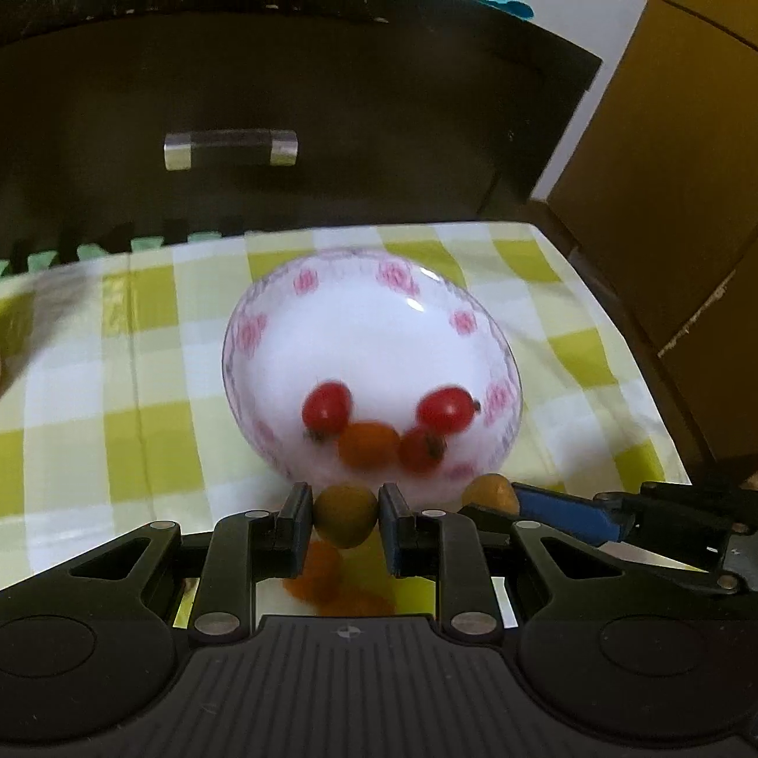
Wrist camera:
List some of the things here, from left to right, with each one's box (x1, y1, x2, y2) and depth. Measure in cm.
- white floral plate: [222, 248, 522, 507], 29.8 cm
- red cherry tomato: [302, 381, 352, 436], 23.5 cm
- red cherry tomato: [398, 426, 447, 475], 22.8 cm
- red cherry tomato: [416, 387, 480, 434], 24.7 cm

